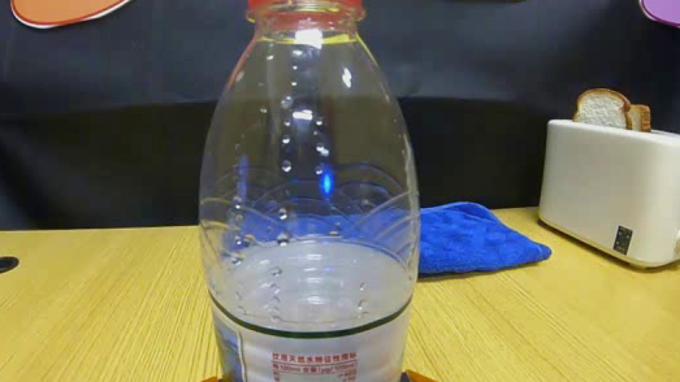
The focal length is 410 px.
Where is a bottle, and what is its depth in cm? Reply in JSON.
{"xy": [310, 228], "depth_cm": 9.6}
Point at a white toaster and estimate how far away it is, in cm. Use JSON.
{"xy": [627, 176], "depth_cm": 31.8}
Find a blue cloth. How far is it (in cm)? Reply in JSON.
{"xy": [466, 243], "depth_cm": 37.1}
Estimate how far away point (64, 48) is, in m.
0.42
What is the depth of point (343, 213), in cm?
9.6
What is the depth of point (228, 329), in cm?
10.8
